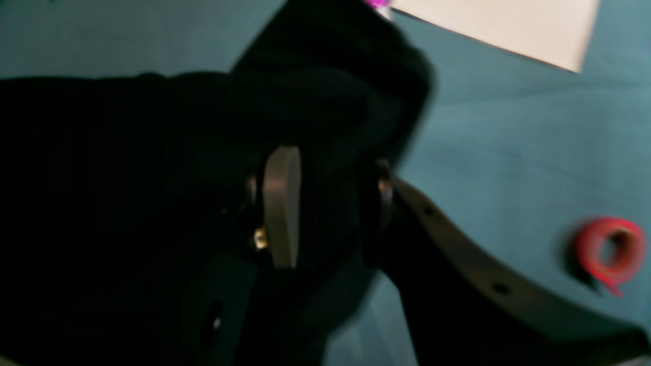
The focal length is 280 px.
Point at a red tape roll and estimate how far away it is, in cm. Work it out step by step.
Pixel: (607, 227)
Edge pixels: (593, 276), (629, 221)
Span in the image = √((629 - 593)² + (276 - 221)²) = 66 px
Actual span ≈ 4.6 cm
Depth = focal length × actual span / span in the image = 280 × 4.6 / 66 = 19.5 cm
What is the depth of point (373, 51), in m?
0.182
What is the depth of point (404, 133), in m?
0.199
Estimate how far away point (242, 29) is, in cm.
20.7
